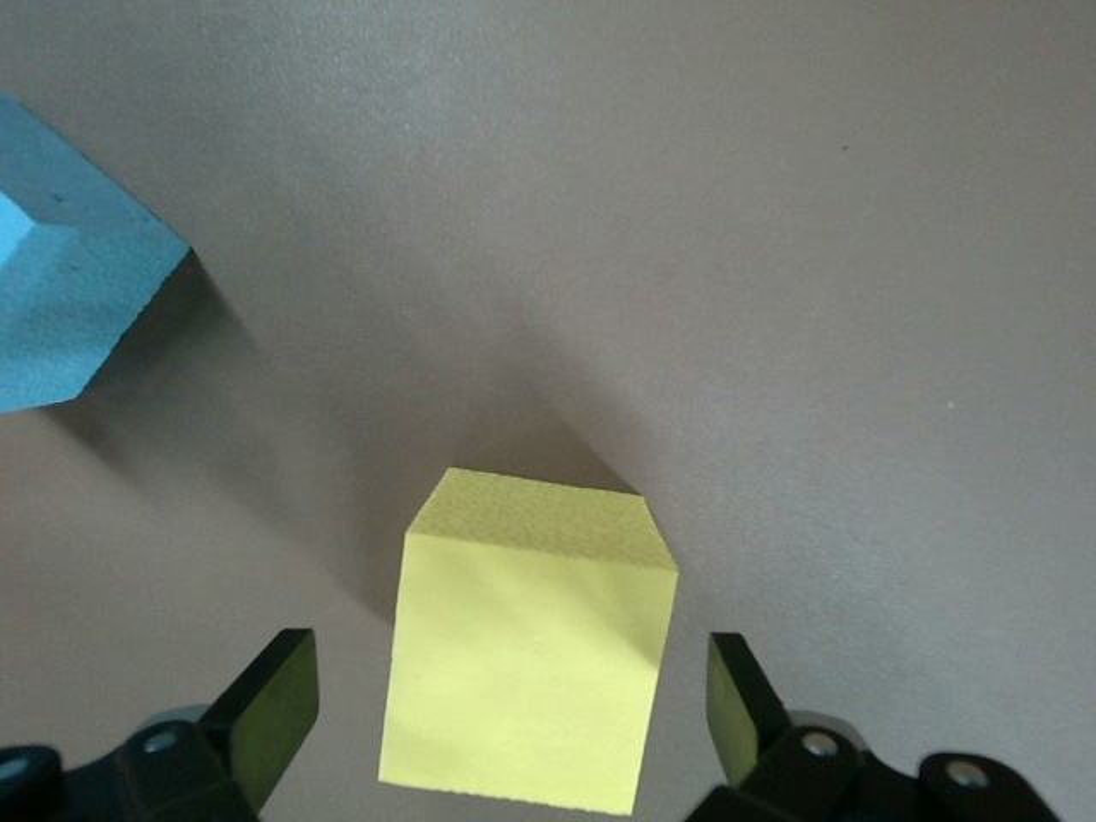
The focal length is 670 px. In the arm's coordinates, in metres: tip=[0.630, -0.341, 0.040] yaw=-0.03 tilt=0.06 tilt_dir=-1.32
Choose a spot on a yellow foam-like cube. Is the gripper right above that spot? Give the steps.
Yellow foam-like cube: at (538, 586)
Where the gripper would land: (511, 669)
Offset right in the picture ~ 0.008 m
Offset up in the picture ~ 0.028 m
Picture right, in the arm's axes = (cos(yaw), sin(yaw)) = (cos(-0.03), sin(-0.03)) = (1.000, -0.030)
Picture up, in the arm's axes = (-sin(yaw), cos(yaw)) = (0.030, 1.000)
Move = offset right * picture right + offset up * picture up = 0.008 * (1.000, -0.030) + 0.028 * (0.030, 1.000) = (0.009, 0.028) m
Goal = tip + move = (0.630, -0.341) + (0.009, 0.028) = (0.639, -0.313) m
Distance to move = sqrt(0.009**2 + 0.028**2) = 0.029 m
Lined up (within 0.02 m)? 0.029 >= 0.02, so no
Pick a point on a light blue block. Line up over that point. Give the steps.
Light blue block: at (86, 256)
Where the gripper would land: (511, 669)
Offset right in the picture ~ -0.096 m
Offset up in the picture ~ 0.103 m
Picture right, in the arm's axes = (cos(yaw), sin(yaw)) = (cos(-0.03), sin(-0.03)) = (1.000, -0.030)
Picture up, in the arm's axes = (-sin(yaw), cos(yaw)) = (0.030, 1.000)
Move = offset right * picture right + offset up * picture up = -0.096 * (1.000, -0.030) + 0.103 * (0.030, 1.000) = (-0.093, 0.106) m
Goal = tip + move = (0.630, -0.341) + (-0.093, 0.106) = (0.537, -0.235) m
Distance to move = sqrt((-0.093)**2 + 0.106**2) = 0.141 m
Lined up before moving (within 0.02 m)? 0.141 >= 0.02, so no
